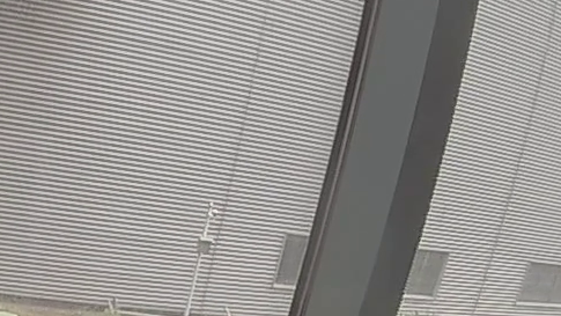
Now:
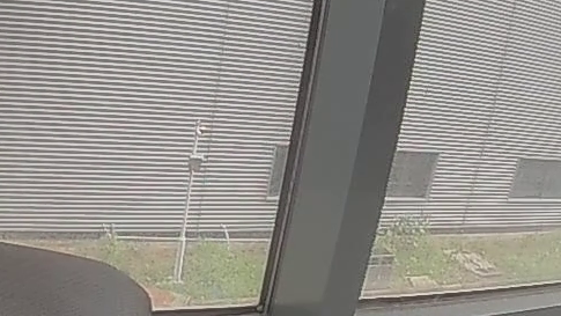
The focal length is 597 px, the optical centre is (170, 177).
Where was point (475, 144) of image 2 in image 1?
[487, 244]
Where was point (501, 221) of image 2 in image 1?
out of view
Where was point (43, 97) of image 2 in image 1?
[62, 172]
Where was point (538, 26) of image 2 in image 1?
[557, 133]
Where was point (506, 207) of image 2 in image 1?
[513, 310]
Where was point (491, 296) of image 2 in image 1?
out of view
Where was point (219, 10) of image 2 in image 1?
[244, 101]
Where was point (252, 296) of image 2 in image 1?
out of view
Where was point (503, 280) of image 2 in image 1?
out of view
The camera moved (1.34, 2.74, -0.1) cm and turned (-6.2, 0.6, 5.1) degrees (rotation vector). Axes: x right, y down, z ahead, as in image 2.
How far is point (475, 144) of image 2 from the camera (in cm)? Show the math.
Same point in image 1: (487, 244)
Lens distortion: too large to triangulate
Depth ≈ 102.4 cm
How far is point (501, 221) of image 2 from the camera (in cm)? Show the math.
Same point in image 1: out of view, so can't triangulate
Depth ≈ 111.4 cm
